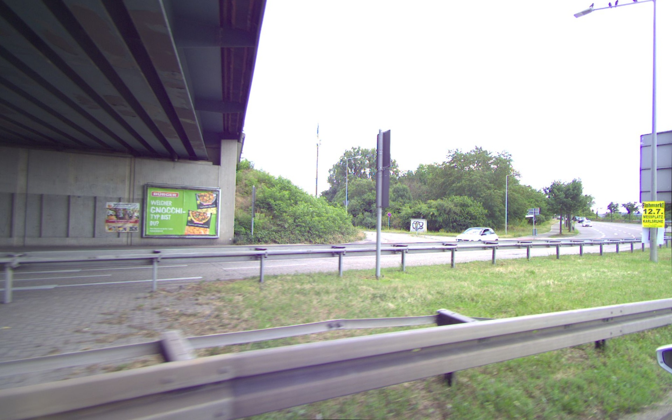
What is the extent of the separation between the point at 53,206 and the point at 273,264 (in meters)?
12.7

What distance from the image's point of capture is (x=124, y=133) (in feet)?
50.5

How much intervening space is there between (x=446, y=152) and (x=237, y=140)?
53.5 meters

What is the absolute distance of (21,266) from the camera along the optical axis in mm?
5696

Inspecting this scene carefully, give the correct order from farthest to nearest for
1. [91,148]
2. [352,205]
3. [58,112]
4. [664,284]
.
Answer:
[352,205], [91,148], [58,112], [664,284]

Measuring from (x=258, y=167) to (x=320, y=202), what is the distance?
27.9 feet

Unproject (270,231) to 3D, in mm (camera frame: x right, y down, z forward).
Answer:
(-4374, 1176, 22136)

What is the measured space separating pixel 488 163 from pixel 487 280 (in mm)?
60753

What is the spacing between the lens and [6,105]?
11.9m

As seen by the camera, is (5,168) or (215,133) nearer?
(5,168)

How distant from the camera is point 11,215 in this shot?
632 inches

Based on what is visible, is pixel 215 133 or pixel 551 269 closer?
pixel 551 269

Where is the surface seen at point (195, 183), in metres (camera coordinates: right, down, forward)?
(-8.13, -1.57, 19.56)

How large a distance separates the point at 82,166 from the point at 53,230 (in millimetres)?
3279

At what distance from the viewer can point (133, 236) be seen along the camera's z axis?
1819 centimetres

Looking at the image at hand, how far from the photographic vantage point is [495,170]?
5924cm

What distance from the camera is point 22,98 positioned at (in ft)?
36.6

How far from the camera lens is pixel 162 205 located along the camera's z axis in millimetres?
18738

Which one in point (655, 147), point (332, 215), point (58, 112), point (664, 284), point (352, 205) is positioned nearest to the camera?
point (664, 284)

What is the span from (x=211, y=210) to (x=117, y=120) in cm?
661

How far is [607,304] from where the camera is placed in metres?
5.80

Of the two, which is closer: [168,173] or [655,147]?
[655,147]

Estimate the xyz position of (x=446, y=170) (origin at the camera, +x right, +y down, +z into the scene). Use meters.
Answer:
(20.25, -7.51, 64.82)
